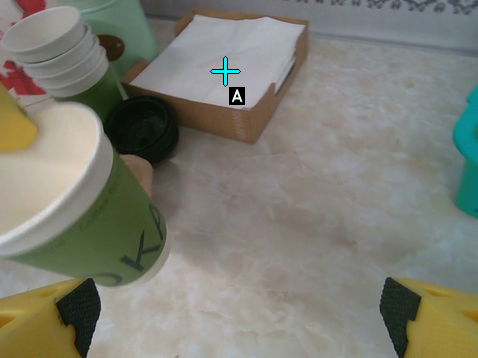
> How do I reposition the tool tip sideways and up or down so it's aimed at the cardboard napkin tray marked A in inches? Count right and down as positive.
-0.7, -1.3
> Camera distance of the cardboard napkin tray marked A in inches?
16.1
